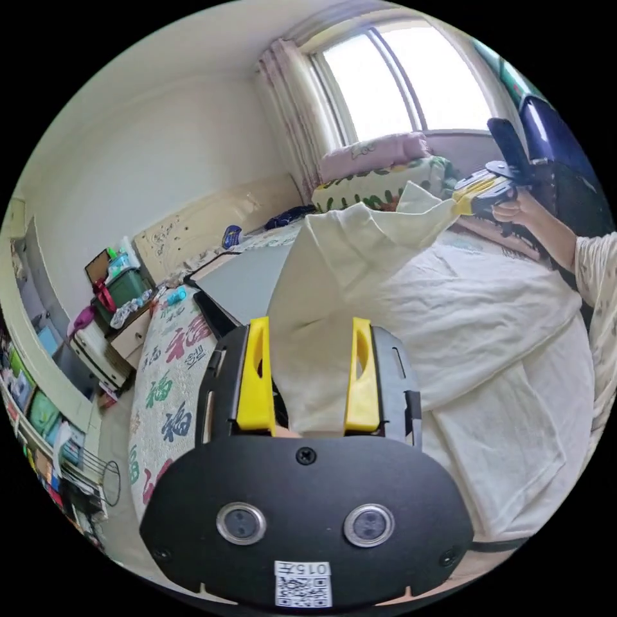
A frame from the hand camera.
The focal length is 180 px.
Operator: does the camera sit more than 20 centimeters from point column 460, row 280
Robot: yes
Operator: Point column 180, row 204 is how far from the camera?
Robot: Around 201 centimeters.
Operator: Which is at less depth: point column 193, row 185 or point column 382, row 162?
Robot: That's point column 382, row 162.
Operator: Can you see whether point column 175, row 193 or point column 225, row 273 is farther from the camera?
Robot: Point column 175, row 193 is the more distant one.
